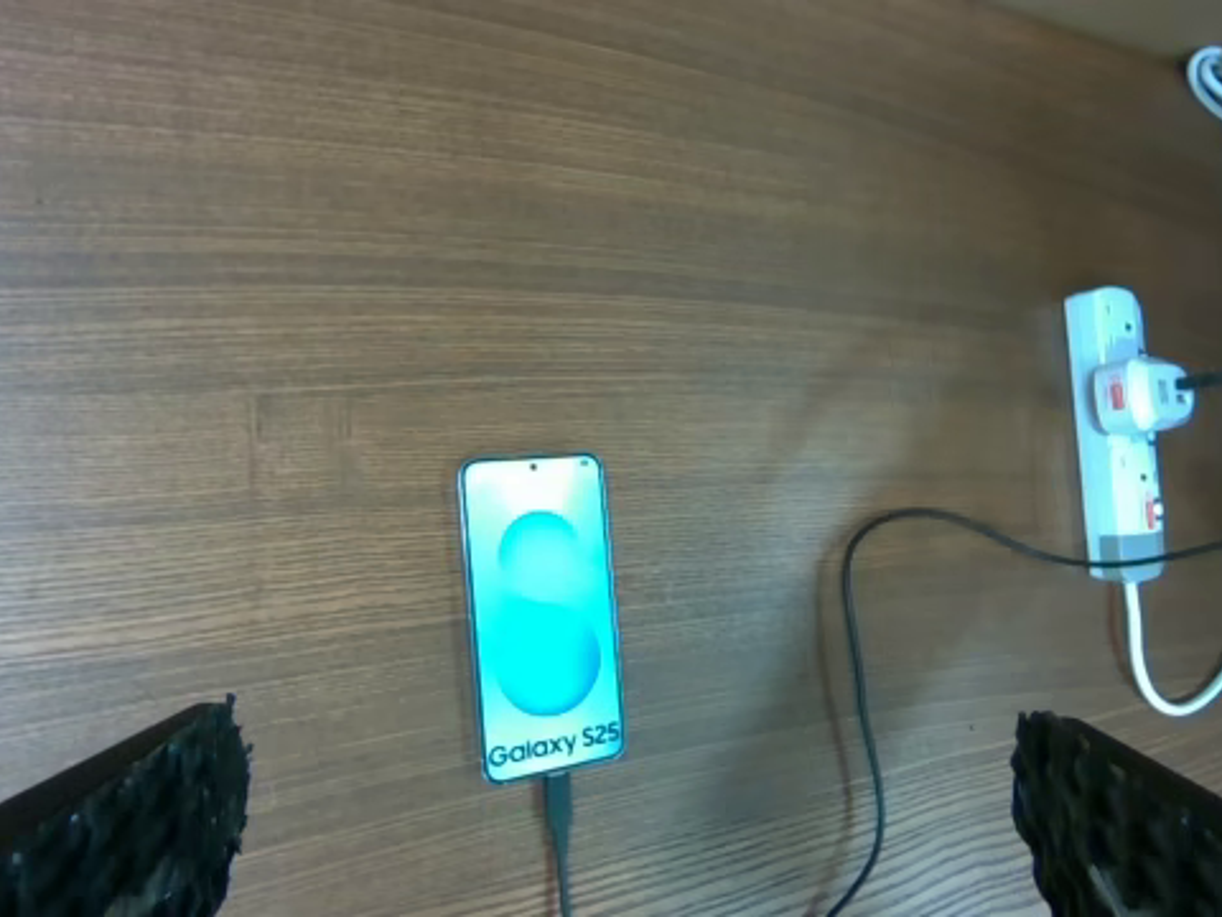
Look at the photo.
The estimated length of the phone is six inches.
Width-wise, the phone comes in at three inches.
Measured from the camera, the farther of the white plug at x=1144, y=406 and the phone is the white plug.
